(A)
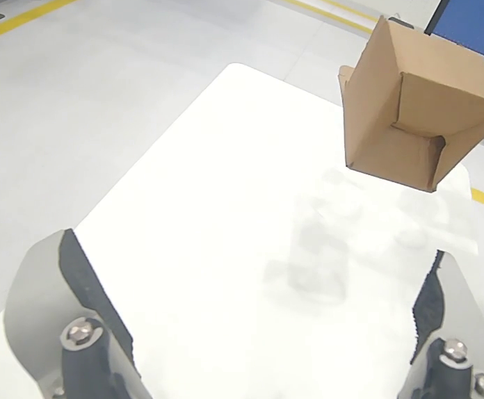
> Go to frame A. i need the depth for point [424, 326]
Roughly 3.7in
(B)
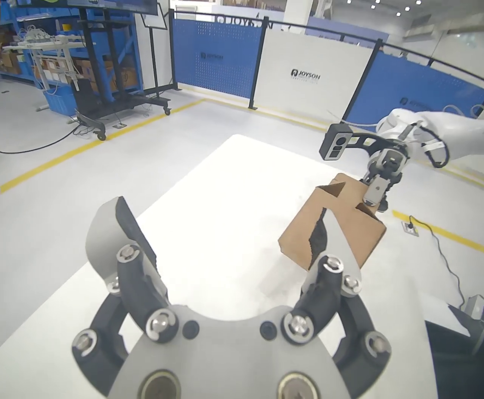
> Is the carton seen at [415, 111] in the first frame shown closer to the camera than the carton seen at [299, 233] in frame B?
Yes
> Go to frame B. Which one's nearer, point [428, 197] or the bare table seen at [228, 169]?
The bare table seen at [228, 169]
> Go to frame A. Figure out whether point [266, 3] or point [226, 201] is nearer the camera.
Point [226, 201]
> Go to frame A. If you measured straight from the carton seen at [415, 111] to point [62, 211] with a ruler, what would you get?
Roughly 47.1in
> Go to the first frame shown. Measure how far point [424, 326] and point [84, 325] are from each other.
Roughly 3.7in
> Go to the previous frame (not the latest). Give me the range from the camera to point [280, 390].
Roughly 13.5in
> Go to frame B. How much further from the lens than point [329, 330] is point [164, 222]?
Roughly 4.0in
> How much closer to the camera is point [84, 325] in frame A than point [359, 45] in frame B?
80.1in
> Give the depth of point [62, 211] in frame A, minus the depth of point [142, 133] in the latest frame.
-29.8in
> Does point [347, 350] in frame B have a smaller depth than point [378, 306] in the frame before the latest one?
Yes
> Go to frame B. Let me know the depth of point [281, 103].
Roughly 111.5in
